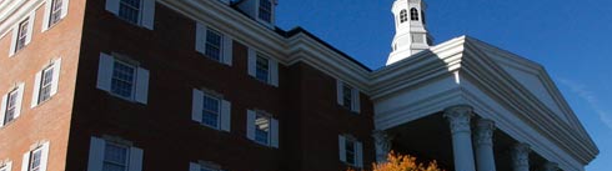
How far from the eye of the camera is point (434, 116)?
121 feet

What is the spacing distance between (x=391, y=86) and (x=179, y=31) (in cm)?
1194

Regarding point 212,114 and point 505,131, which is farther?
point 505,131

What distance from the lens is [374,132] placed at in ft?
125

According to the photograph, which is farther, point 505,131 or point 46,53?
point 505,131

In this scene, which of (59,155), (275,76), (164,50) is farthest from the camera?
(275,76)

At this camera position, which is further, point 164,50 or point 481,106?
point 481,106

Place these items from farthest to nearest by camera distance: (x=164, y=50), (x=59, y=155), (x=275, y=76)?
(x=275, y=76) → (x=164, y=50) → (x=59, y=155)

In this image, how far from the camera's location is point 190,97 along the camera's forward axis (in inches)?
1181

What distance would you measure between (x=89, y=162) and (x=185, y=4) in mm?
8632

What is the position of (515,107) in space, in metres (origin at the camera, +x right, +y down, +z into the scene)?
(11.49, 1.23, 40.76)

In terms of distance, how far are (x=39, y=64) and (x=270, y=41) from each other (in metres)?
9.95

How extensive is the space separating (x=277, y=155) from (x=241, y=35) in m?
5.46

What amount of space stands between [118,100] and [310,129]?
31.1ft

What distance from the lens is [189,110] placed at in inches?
1167

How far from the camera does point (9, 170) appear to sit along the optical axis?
27.8 metres

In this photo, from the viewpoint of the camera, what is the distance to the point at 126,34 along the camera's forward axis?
28.7 m

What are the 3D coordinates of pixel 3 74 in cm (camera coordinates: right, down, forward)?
(-1199, -44, 3189)

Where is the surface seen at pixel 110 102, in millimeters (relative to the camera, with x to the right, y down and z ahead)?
(-6598, 604, 26810)

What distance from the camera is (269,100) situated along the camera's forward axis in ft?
112

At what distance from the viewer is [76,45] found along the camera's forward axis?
2684cm

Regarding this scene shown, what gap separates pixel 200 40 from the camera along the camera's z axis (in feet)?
104

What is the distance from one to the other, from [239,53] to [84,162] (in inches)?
398
